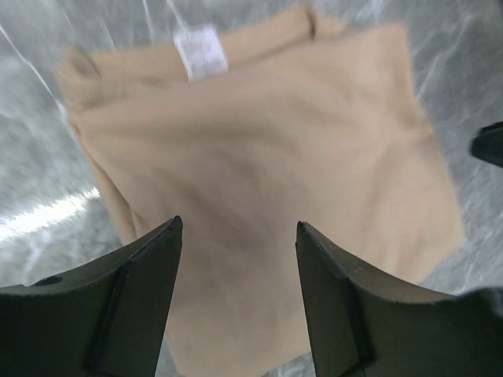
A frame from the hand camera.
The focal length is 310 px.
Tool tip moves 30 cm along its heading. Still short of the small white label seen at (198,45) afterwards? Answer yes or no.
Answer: No.
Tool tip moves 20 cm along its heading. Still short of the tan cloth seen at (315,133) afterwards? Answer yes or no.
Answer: No.
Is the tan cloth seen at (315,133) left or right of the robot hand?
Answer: right
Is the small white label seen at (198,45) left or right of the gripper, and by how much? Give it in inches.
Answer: 1.3 to the left
